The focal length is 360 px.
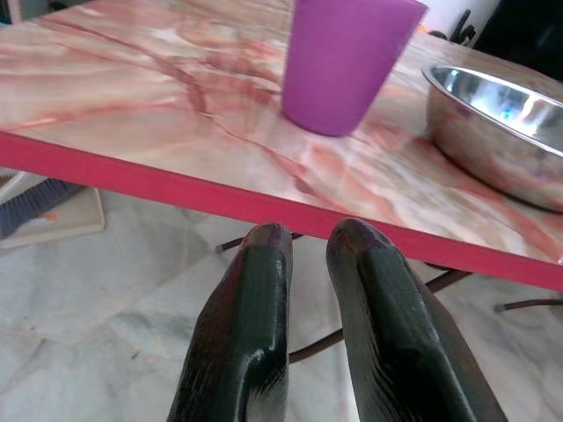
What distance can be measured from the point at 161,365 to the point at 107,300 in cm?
22.9

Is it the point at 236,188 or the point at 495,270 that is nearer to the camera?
the point at 236,188

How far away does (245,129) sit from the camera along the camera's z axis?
21.3 cm

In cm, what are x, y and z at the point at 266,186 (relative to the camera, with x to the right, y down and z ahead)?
(-0.9, -1.2, 17.3)

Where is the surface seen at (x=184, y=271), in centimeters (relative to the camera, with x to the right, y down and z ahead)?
(-29.7, 17.4, 106.3)

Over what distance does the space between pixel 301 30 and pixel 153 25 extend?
0.634ft

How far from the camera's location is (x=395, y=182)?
212mm

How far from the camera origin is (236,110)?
231mm

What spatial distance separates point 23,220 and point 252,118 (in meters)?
1.09

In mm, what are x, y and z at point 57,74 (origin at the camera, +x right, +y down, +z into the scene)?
(-132, -81, 207)

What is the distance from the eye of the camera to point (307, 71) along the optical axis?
0.689 feet

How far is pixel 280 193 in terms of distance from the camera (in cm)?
17.1

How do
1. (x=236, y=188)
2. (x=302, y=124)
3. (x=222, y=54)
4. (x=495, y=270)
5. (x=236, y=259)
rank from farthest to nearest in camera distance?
(x=222, y=54), (x=302, y=124), (x=495, y=270), (x=236, y=188), (x=236, y=259)

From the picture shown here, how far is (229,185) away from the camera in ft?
0.54

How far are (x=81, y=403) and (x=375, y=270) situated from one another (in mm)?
896

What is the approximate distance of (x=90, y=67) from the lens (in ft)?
0.74

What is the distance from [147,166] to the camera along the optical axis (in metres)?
0.16

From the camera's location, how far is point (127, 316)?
908 mm

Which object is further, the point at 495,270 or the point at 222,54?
the point at 222,54

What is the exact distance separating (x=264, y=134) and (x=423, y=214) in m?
0.10

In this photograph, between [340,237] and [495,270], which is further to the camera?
[495,270]

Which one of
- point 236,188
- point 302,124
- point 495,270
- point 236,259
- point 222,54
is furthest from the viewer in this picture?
point 222,54

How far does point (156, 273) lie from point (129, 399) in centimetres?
34.2
